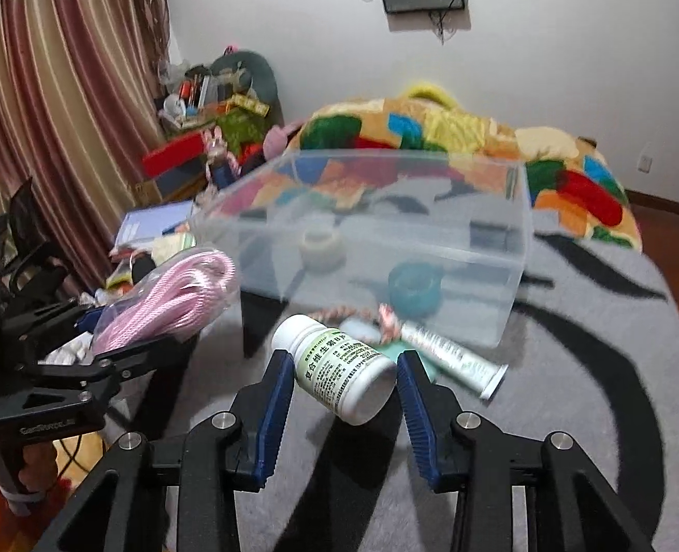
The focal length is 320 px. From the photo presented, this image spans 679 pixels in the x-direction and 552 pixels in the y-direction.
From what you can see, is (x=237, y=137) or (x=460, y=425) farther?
(x=237, y=137)

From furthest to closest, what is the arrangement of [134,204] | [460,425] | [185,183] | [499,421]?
[134,204]
[185,183]
[499,421]
[460,425]

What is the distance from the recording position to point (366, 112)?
75.3 cm

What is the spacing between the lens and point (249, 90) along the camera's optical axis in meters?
1.59

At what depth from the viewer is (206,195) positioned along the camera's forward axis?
43.82 inches

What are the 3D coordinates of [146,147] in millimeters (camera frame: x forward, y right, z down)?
(1545, -1150, -766)

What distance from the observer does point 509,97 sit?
126.3 cm

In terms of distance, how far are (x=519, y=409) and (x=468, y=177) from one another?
8.21 inches

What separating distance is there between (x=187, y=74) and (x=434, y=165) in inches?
83.05

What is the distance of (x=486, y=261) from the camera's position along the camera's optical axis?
0.498ft

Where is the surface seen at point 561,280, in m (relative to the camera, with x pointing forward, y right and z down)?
(0.219, 0.184, 0.003)

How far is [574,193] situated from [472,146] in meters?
0.32

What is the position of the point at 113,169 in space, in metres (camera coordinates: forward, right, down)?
(1.375, -1.251, -0.592)

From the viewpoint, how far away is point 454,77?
1319 millimetres

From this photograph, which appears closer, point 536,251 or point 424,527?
point 424,527

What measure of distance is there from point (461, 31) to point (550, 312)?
159.0cm

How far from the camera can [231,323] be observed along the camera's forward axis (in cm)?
24.8

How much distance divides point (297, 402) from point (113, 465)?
0.449 feet

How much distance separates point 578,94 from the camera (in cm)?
106.3

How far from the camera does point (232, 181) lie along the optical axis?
1143 millimetres

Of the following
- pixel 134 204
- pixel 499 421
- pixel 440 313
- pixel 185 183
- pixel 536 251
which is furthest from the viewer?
pixel 134 204

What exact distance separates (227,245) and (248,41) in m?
1.95

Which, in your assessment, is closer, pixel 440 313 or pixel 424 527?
pixel 424 527
